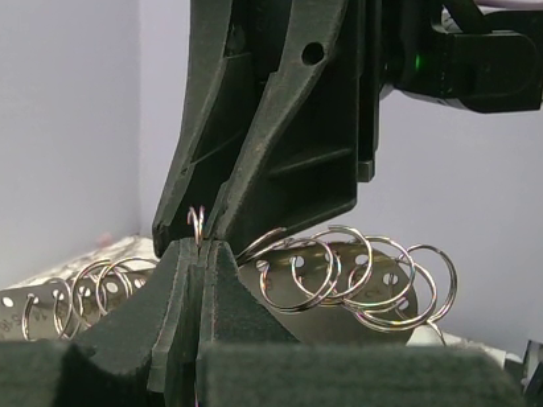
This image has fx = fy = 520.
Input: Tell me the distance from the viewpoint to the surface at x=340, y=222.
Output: Approx. 879 mm
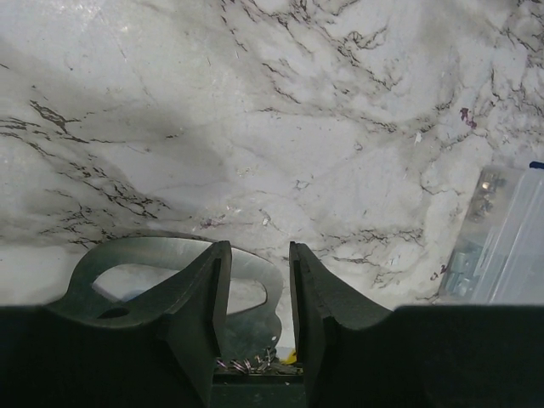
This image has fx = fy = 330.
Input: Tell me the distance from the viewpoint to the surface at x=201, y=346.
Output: Approx. 99 mm
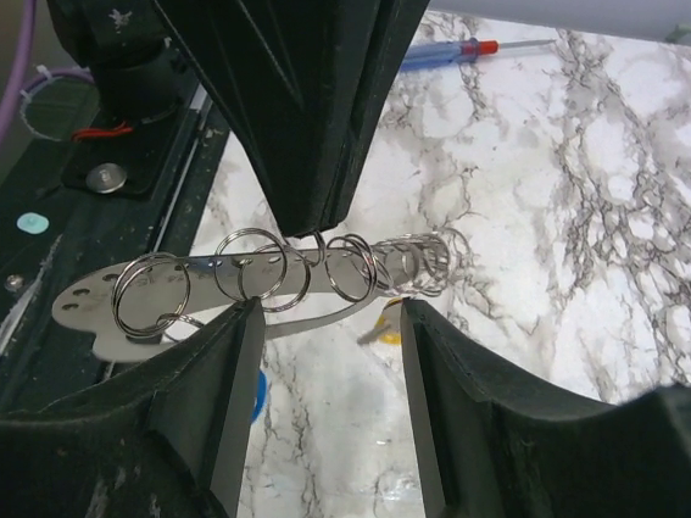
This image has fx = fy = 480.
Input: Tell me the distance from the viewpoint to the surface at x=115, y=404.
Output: Approx. 72 mm
